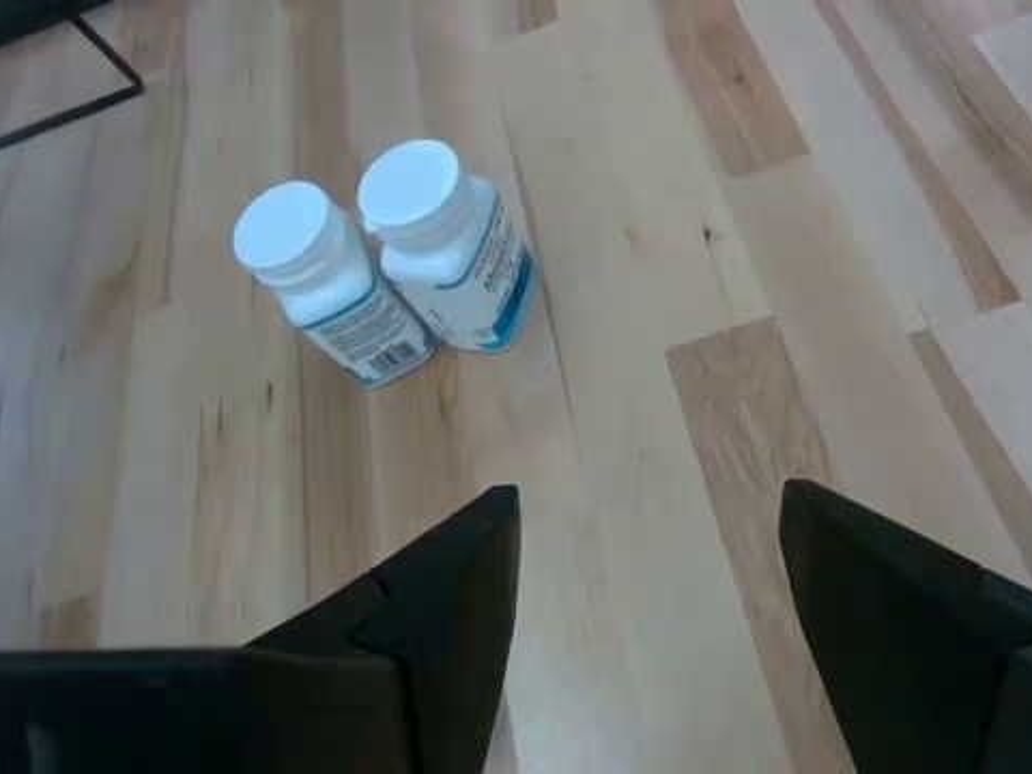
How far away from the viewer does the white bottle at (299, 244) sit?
It's roughly 244 millimeters from the lens.
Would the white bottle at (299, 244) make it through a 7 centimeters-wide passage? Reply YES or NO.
YES.
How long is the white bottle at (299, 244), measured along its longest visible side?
Probably 89 millimeters.
